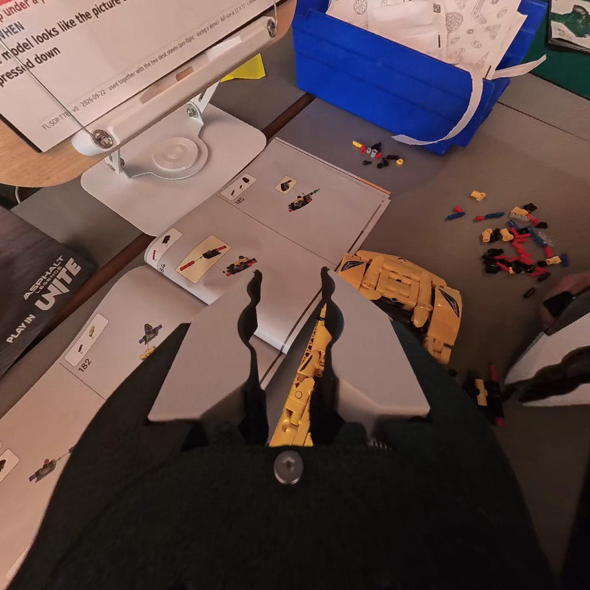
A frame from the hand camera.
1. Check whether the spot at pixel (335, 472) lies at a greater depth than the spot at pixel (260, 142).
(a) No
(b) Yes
(a) No
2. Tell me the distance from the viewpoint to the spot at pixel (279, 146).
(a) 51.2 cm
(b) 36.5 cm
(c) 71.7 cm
(b) 36.5 cm
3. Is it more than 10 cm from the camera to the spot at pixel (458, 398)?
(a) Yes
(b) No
(b) No
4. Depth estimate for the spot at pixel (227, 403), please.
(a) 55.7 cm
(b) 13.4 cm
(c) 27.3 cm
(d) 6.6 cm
(d) 6.6 cm
